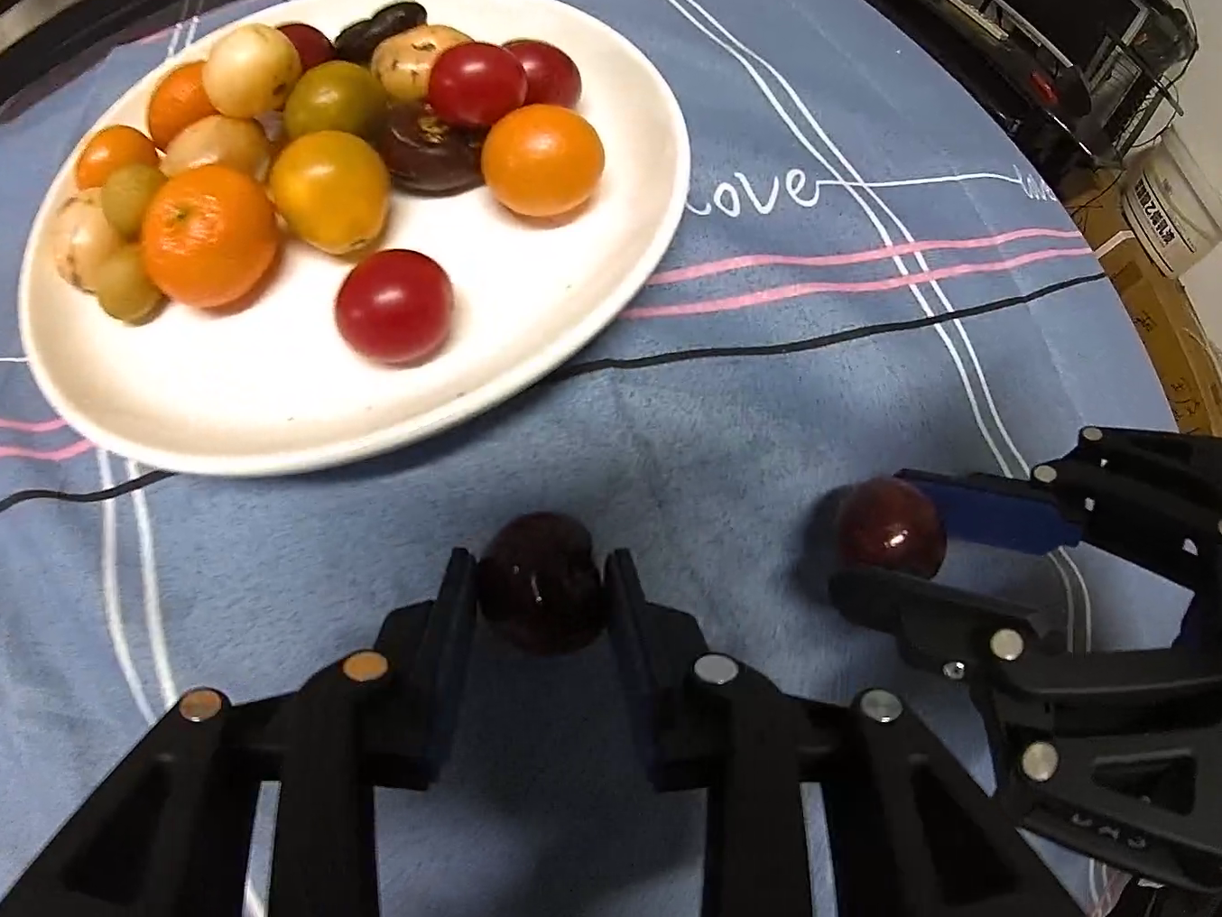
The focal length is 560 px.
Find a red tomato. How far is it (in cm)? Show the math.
Location: (394, 303)
Endpoints: (393, 250), (393, 364)
Size in pixels = 364 − 250 = 114 px
True size ≈ 3.0 cm
Distance from the camera = focal length × true size / size in pixels = 560 × 3.0 / 114 = 14.7 cm
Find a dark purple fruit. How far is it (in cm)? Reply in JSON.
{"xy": [540, 588], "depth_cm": 11.0}
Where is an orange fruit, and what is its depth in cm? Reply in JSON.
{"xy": [209, 230], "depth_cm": 13.3}
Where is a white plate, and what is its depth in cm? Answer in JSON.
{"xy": [254, 393], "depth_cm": 15.0}
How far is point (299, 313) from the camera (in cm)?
16.2
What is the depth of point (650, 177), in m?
0.165
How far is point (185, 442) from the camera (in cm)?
12.1
